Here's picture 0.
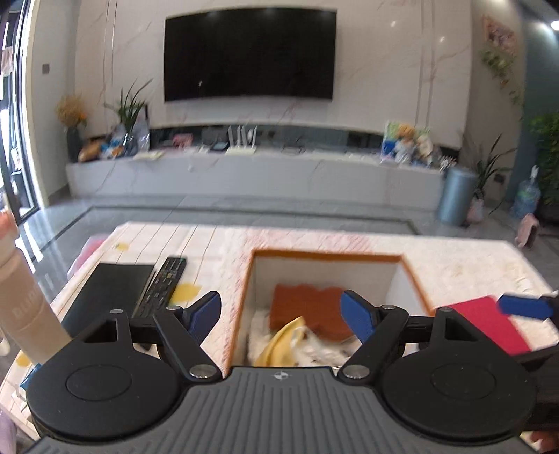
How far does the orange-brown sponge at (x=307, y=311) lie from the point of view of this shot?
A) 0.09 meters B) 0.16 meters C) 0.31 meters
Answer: C
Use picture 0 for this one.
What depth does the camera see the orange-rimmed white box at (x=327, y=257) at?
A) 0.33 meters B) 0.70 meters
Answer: A
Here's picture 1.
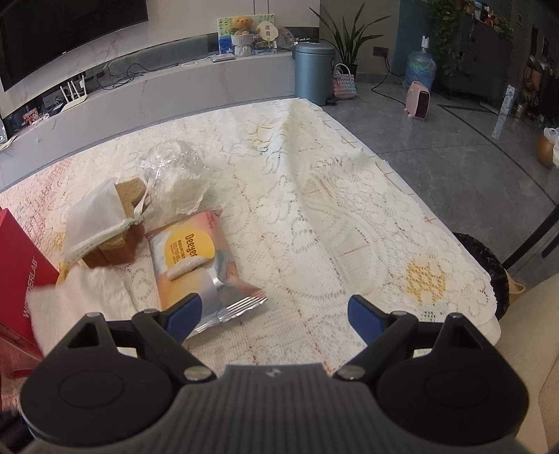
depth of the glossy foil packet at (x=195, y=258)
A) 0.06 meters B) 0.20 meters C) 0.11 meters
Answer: B
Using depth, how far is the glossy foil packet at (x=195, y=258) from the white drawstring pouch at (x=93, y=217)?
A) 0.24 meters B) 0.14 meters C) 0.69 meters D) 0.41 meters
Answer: B
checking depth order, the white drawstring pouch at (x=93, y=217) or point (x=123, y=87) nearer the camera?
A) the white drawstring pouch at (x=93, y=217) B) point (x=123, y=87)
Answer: A
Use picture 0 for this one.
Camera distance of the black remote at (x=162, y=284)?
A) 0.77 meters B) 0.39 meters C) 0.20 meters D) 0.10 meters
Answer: B
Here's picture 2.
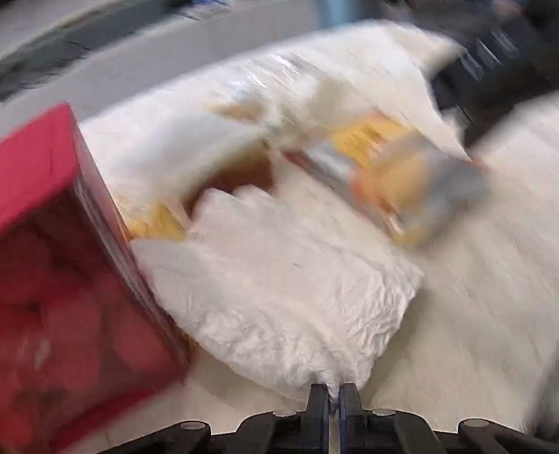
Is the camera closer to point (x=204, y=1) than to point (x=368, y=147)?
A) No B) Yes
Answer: A
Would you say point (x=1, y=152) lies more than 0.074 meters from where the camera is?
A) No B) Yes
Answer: B
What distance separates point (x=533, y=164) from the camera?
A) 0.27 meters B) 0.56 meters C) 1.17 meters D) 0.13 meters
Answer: A
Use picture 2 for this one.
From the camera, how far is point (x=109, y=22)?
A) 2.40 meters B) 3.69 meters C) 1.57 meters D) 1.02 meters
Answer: C
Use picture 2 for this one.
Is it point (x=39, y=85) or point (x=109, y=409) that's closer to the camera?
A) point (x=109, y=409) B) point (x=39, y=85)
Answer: A
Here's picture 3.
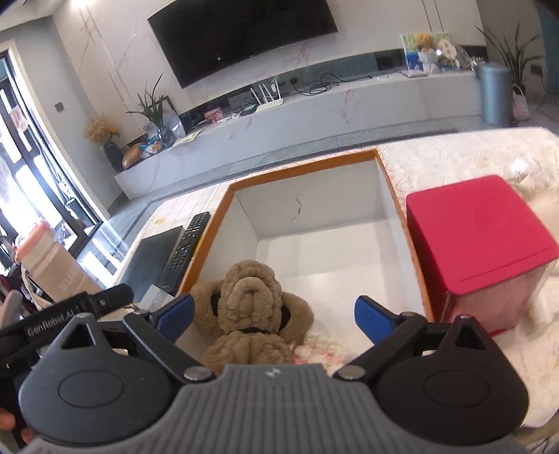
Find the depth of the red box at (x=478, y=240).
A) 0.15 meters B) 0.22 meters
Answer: A
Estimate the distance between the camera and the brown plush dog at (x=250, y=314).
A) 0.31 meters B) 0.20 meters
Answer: B
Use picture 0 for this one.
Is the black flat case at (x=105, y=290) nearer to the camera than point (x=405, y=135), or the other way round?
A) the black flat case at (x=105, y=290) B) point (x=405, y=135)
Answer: A
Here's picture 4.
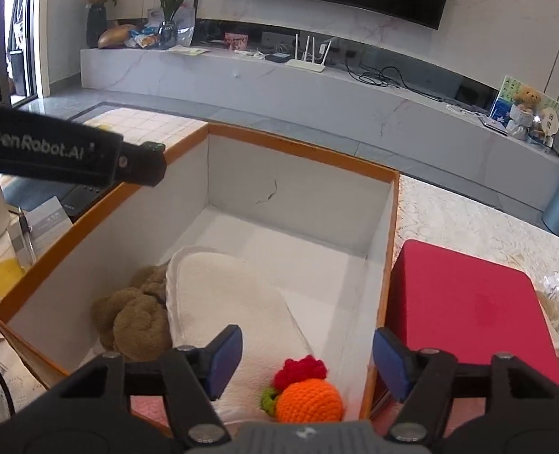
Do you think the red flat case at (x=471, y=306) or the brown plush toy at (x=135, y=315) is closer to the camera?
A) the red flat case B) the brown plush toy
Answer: A
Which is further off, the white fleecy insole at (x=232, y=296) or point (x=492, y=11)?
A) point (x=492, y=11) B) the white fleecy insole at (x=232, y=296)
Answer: A
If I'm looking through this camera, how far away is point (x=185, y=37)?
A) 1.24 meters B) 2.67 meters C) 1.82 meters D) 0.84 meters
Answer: C
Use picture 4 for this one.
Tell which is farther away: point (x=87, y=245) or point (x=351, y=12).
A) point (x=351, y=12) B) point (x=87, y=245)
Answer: A
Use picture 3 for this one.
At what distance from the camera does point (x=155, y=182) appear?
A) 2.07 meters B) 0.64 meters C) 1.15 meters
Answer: A
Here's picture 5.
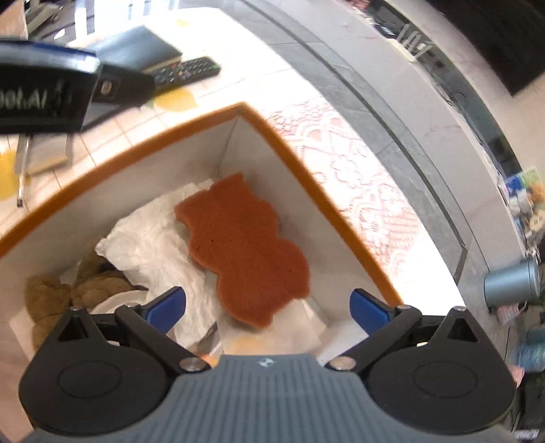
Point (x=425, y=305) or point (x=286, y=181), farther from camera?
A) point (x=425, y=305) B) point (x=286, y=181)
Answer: A
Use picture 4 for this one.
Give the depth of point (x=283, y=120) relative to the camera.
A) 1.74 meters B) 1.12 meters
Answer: A
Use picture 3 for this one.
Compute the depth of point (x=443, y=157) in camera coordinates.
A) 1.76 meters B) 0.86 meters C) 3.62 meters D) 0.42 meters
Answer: D
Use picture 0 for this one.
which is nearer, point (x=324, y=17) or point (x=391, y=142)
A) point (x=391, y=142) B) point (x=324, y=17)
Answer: B
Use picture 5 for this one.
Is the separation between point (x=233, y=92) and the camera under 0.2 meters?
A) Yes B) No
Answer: B
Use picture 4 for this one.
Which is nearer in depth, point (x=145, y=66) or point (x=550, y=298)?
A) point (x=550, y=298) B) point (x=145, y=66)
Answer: A
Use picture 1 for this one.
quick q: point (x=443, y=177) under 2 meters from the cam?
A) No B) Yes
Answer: B
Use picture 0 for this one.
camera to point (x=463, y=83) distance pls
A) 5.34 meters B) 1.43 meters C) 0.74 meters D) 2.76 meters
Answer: B
